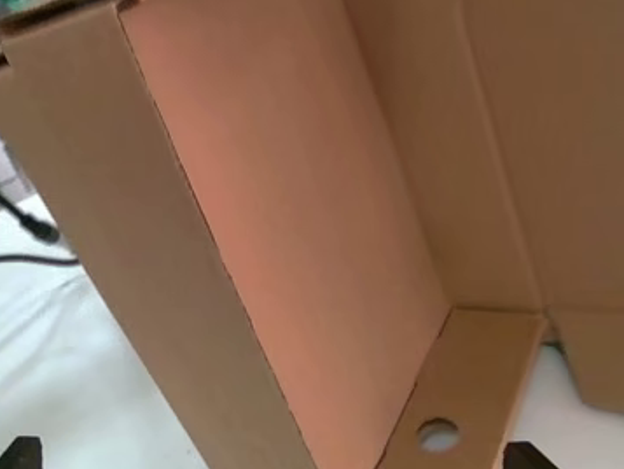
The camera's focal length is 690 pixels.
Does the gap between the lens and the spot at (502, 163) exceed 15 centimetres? yes
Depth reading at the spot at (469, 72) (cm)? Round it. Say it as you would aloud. twenty-eight centimetres
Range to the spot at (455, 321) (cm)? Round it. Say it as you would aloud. thirty-five centimetres
